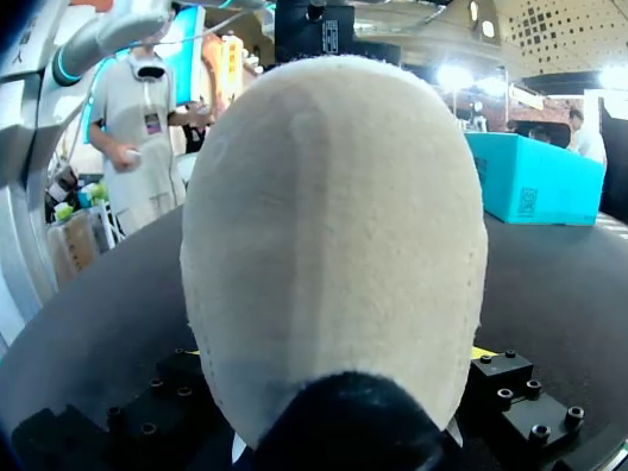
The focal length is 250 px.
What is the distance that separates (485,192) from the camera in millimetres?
355

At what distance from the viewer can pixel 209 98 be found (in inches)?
145.69

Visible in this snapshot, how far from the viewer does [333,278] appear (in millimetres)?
41

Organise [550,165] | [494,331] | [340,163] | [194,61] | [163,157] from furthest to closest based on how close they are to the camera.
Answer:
[194,61]
[163,157]
[550,165]
[494,331]
[340,163]

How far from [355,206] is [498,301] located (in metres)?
0.18

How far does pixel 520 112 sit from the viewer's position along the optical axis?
3233mm

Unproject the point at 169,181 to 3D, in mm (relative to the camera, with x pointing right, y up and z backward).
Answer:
(-646, 244, -963)

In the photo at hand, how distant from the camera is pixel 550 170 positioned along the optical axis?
256 mm

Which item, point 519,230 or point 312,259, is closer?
point 312,259

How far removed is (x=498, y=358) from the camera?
0.205 ft

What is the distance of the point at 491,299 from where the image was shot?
0.500 ft

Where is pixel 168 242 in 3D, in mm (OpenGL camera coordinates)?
(-216, -6, -326)

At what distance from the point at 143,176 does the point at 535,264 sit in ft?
3.81

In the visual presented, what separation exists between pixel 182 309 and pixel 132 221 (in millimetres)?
913

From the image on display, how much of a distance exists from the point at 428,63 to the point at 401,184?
5.91 meters

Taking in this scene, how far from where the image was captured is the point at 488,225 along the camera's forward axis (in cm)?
30.0

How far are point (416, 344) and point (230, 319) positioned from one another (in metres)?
0.04

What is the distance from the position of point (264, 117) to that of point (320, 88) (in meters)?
0.01

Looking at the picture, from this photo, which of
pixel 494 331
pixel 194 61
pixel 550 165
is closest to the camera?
pixel 494 331

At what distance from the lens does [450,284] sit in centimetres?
4.4

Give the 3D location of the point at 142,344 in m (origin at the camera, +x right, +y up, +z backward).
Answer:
(-0.126, -0.073, -0.136)

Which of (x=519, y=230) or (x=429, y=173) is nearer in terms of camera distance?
(x=429, y=173)
